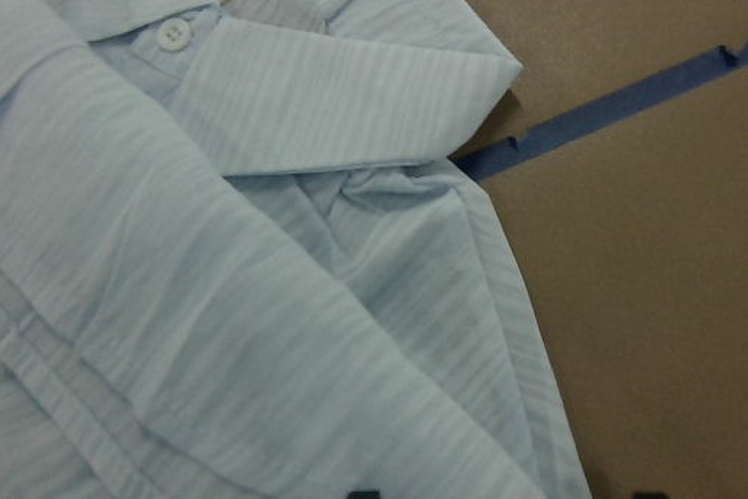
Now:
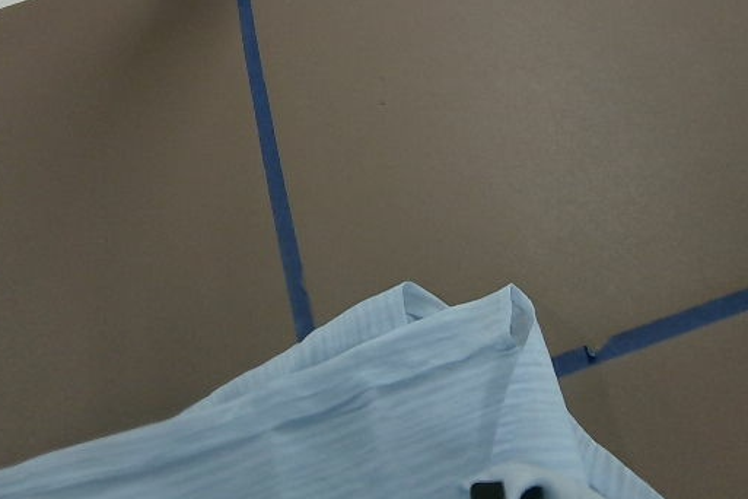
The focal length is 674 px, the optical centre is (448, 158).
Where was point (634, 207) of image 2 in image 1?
out of view
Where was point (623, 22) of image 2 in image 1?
out of view
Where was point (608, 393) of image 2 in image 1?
out of view
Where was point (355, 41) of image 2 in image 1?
out of view
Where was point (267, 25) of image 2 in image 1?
out of view
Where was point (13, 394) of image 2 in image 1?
out of view
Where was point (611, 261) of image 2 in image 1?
out of view
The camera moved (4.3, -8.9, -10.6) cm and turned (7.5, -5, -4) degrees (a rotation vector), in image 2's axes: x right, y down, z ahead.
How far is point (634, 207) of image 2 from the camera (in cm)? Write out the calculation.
In image 1: out of view, so can't triangulate
Depth by eye ≈ 35.3 cm
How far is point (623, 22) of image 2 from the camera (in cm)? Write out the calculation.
In image 1: out of view, so can't triangulate
Depth by eye ≈ 43.0 cm
